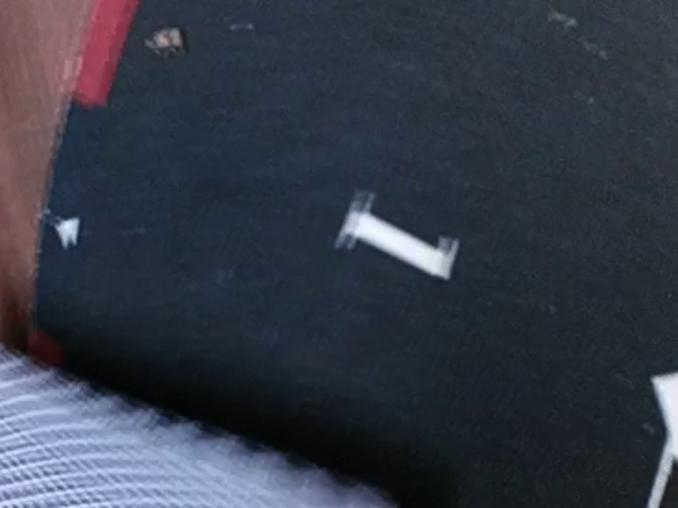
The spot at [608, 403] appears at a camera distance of 2.8 inches.
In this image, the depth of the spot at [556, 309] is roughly 2.8 inches.
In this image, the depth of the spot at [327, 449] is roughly 3.4 inches.
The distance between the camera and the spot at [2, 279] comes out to 4.0 inches.
